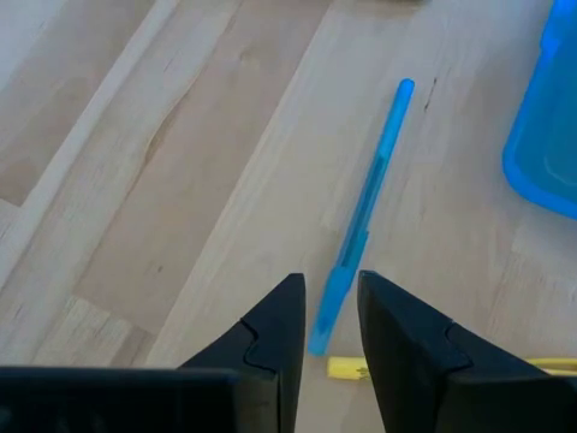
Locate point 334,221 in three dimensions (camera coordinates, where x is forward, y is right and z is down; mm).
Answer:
(197, 23, 3)

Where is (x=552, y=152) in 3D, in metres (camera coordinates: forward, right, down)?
(0.211, 0.143, -0.035)

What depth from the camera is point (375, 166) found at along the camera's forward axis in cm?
20.5

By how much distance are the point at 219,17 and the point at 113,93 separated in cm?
7.5

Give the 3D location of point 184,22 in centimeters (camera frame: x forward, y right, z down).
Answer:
(22.5, -6.0, -11.3)

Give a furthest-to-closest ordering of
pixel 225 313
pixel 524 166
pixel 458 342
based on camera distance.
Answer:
1. pixel 524 166
2. pixel 225 313
3. pixel 458 342

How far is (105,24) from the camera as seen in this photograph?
222mm

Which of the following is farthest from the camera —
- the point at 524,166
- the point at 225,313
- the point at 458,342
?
the point at 524,166

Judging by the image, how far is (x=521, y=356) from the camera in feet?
0.60

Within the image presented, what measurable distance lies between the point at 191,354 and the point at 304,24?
0.19 meters

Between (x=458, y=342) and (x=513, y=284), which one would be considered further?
(x=513, y=284)

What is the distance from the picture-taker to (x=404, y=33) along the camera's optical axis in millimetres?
229

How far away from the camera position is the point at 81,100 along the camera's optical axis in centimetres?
20.9

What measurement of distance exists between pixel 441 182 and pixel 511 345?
0.282 ft

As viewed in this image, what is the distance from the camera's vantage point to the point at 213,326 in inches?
7.12

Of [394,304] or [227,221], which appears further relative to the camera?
[227,221]

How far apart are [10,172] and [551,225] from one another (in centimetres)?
28.0

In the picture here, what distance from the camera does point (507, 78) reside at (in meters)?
0.22

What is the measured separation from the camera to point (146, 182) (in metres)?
0.20

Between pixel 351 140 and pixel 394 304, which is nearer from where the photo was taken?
pixel 394 304

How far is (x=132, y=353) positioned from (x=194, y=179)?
88mm

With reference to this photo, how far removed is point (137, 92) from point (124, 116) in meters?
0.02

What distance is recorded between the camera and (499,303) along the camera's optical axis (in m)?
0.19
